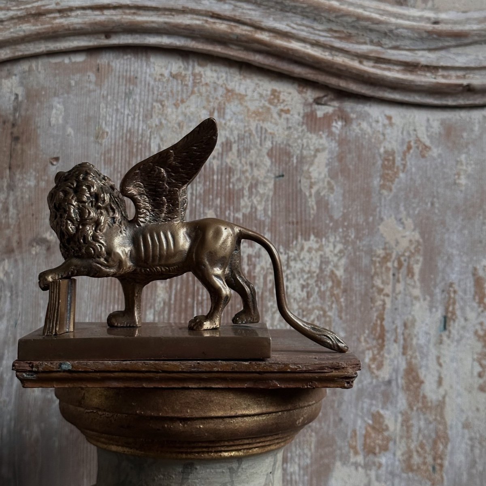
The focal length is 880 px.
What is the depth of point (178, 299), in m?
0.899
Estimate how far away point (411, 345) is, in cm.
90.7
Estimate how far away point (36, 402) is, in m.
0.880
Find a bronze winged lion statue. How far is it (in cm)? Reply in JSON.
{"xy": [160, 237], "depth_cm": 69.1}
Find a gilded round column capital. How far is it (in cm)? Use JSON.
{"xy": [190, 418], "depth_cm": 65.1}
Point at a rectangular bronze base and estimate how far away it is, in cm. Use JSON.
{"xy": [148, 343], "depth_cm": 64.2}
